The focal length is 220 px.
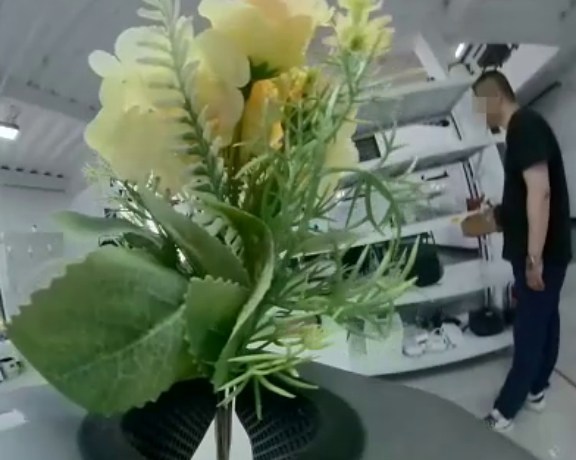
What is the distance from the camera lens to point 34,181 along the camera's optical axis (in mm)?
1898

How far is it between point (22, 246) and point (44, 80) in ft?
6.86

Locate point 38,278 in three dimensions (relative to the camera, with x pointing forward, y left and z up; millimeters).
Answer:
(1661, 3123, -620)

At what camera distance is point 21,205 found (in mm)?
1728

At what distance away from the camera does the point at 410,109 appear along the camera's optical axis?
1559 millimetres

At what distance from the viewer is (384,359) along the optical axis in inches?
53.03

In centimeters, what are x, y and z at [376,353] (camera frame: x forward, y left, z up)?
(136.9, -62.0, -79.4)

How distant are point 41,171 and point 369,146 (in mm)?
8101

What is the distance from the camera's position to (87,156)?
2.26 m

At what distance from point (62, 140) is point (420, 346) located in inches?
158.90

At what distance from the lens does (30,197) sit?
1871 millimetres

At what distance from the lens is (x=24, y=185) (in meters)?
1.75

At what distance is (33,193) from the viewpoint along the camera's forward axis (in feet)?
6.29

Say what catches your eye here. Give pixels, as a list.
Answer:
- flowers (228, 210)
